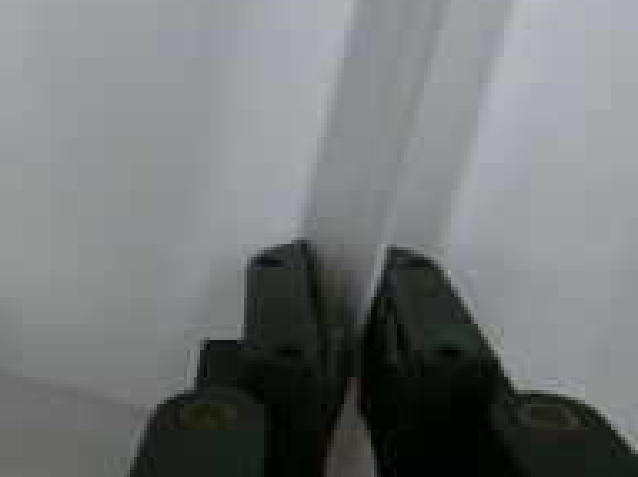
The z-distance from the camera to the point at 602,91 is 17.8 centimeters.
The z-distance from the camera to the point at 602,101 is 17.8 centimeters.
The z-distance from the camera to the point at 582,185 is 18.0 centimeters.
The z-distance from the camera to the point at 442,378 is 8.0 centimeters.
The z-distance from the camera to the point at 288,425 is 8.1 centimeters.
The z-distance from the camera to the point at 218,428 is 7.1 centimeters.
